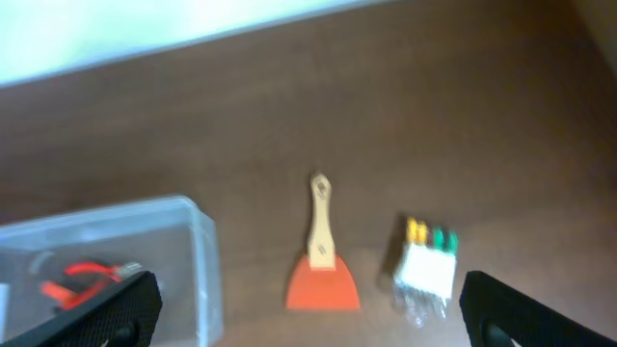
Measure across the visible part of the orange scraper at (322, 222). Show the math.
Actual span ≈ 18.3 cm
Opposite edges: (322, 174), (322, 309)
Span in the image = 309 - 174 = 135 px
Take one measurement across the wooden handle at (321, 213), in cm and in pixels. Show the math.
Actual span ≈ 13.0 cm
Opposite edges: (321, 174), (321, 268)
Span in the image = 268 - 174 = 94 px
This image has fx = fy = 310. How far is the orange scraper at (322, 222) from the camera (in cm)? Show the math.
Distance = focal length * actual span / span in the image = 310 * 18.3 / 135 = 42.0 cm
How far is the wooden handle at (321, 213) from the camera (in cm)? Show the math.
Distance = focal length * actual span / span in the image = 310 * 13.0 / 94 = 42.9 cm
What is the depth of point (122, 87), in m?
0.549
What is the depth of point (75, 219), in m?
0.378
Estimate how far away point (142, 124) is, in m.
0.523
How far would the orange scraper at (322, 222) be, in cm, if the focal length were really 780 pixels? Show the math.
Distance = focal length * actual span / span in the image = 780 * 18.3 / 135 = 105.7 cm
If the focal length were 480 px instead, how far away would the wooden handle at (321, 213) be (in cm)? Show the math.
Distance = focal length * actual span / span in the image = 480 * 13.0 / 94 = 66.4 cm
